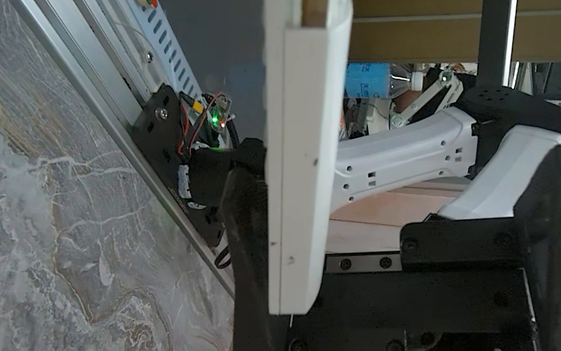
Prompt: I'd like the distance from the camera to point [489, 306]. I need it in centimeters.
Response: About 16.7 cm

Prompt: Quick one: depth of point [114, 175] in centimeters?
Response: About 39.7 cm

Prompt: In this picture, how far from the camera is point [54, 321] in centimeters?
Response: About 34.3 cm

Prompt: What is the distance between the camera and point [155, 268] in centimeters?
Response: About 45.6 cm

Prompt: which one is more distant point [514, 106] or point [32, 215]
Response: Point [514, 106]

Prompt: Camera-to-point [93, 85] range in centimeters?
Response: About 37.1 cm

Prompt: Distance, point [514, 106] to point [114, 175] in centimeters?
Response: About 39.0 cm

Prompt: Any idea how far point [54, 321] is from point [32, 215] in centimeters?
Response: About 8.2 cm

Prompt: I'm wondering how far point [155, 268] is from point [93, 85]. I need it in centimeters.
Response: About 18.5 cm

